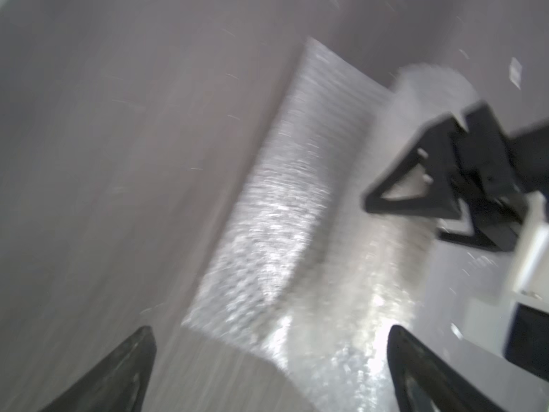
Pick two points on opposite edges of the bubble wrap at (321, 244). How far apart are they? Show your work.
Real size ≈ 31.2 cm
Edge pixels: (286, 374), (368, 78)
Size in pixels = √((368 - 286)² + (374 - 78)²) = 307 px
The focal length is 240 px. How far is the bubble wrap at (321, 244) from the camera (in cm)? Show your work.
Distance = focal length × real size / size in pixels = 240 × 31.2 / 307 = 24.4 cm
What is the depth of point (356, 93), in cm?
27.5
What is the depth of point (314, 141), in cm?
26.2
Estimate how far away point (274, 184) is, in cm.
25.1
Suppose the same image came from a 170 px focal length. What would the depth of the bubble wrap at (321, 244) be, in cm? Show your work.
Distance = focal length × real size / size in pixels = 170 × 31.2 / 307 = 17.3 cm
